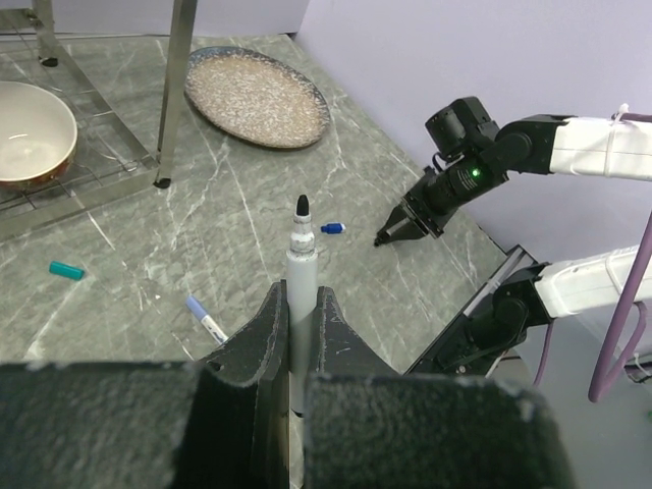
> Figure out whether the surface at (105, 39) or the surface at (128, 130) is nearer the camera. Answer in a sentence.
The closer one is the surface at (128, 130).
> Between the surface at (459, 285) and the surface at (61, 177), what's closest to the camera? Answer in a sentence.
The surface at (61, 177) is the nearer one.
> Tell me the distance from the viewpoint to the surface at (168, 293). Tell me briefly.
Around 0.456 m.
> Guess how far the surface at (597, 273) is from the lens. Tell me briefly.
Depth: 0.444 m.
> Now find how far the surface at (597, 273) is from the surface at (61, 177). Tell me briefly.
About 0.637 m.
